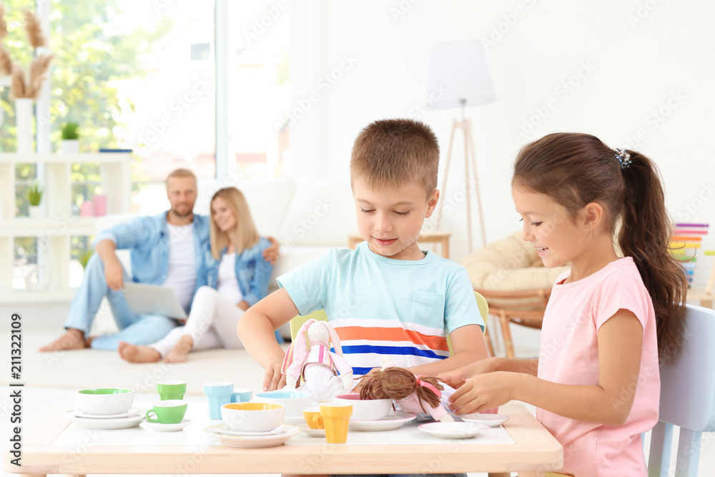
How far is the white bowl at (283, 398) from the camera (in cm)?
204.8
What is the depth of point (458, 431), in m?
1.972
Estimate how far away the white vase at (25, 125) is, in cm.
851.3
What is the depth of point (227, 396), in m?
2.081
